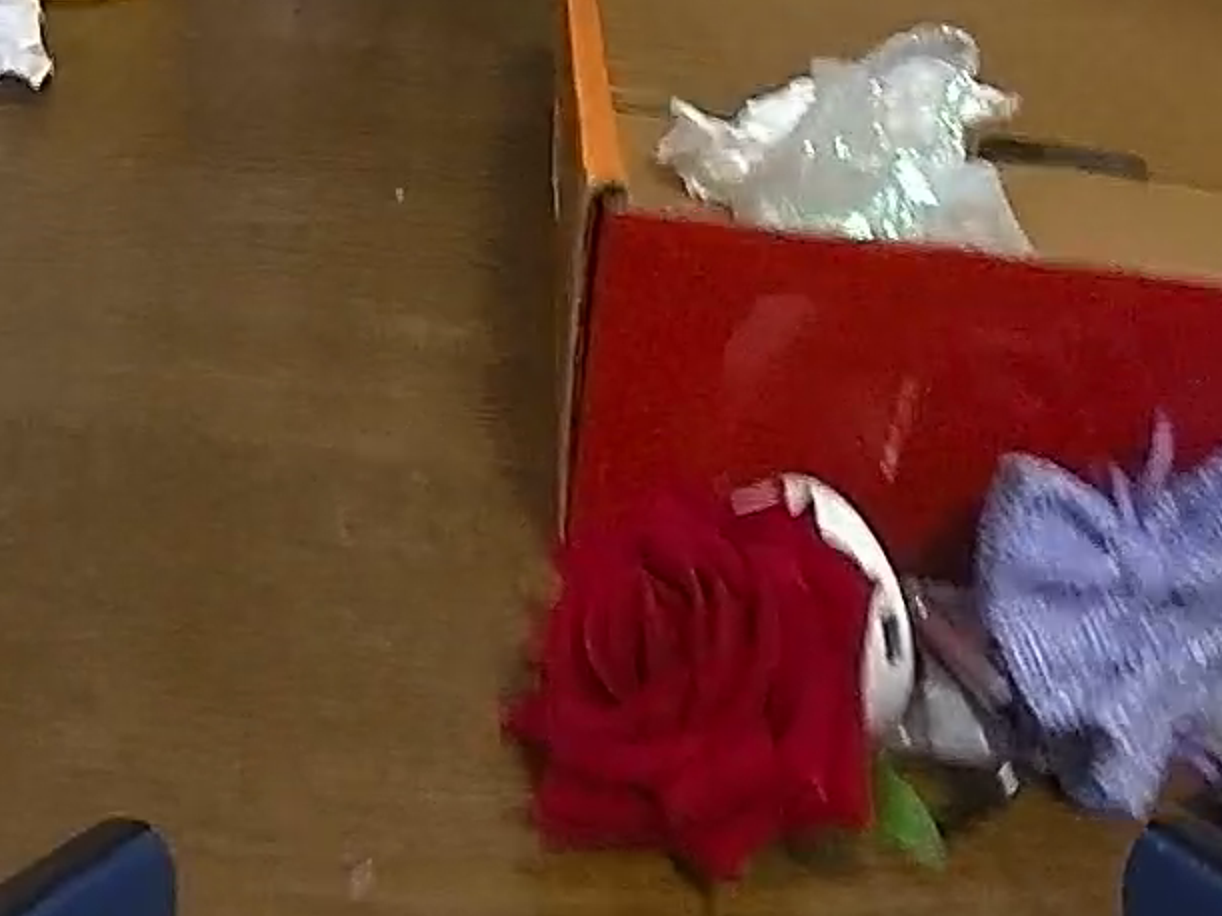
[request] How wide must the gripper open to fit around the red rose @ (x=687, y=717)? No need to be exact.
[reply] 4cm
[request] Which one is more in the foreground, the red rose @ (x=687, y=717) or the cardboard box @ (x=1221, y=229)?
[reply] The red rose
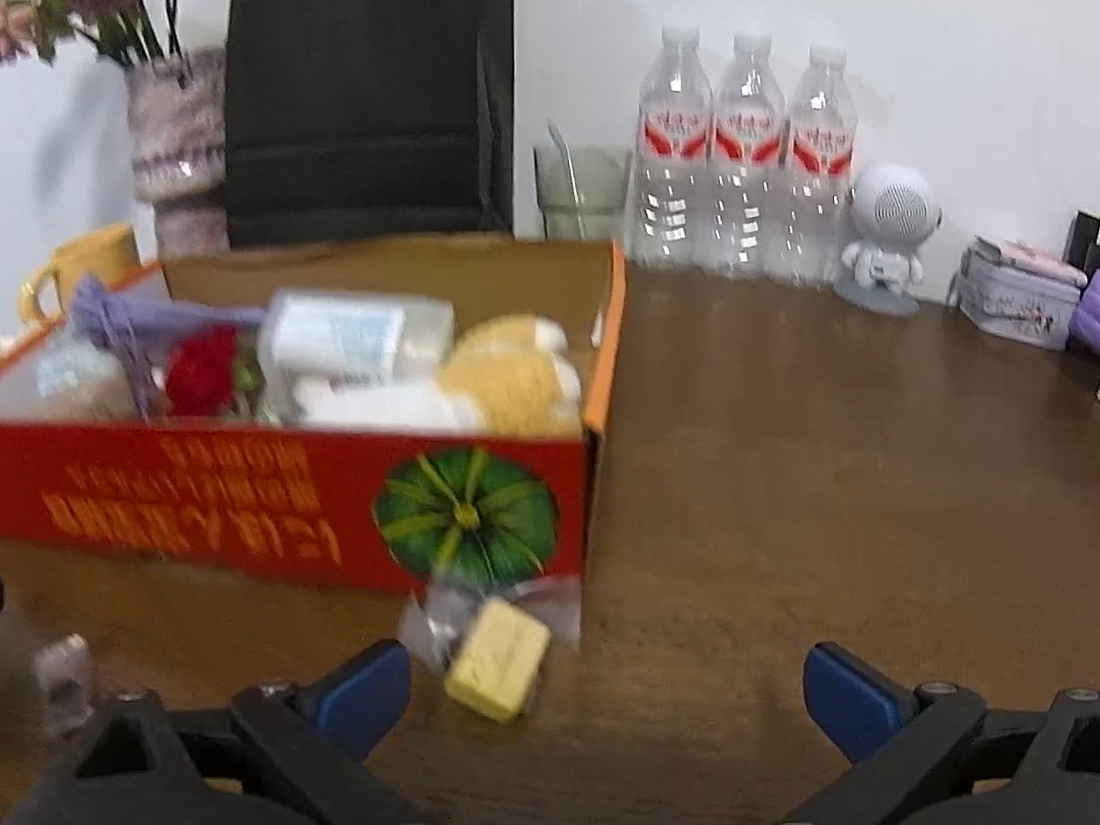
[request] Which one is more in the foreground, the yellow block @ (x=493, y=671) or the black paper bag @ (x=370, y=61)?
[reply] The yellow block
